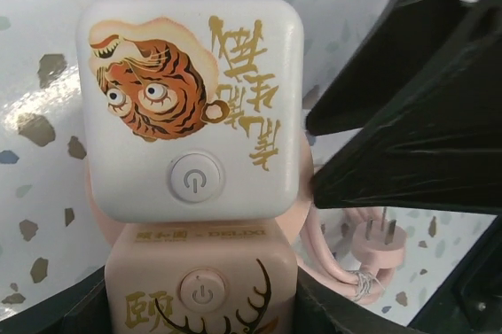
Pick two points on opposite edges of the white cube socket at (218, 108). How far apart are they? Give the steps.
Actual size ≈ 5.4 cm
Edge pixels: (84, 112), (301, 107)
Apparent size = √((301 - 84)² + (112 - 107)²) = 217 px
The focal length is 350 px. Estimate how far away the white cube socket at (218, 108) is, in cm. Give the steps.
Depth = focal length × actual size / apparent size = 350 × 5.4 / 217 = 8.7 cm
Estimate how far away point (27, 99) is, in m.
0.169
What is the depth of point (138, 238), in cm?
9.9
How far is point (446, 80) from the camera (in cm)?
10.5
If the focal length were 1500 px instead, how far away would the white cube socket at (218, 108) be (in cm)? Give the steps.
Depth = focal length × actual size / apparent size = 1500 × 5.4 / 217 = 37.3 cm
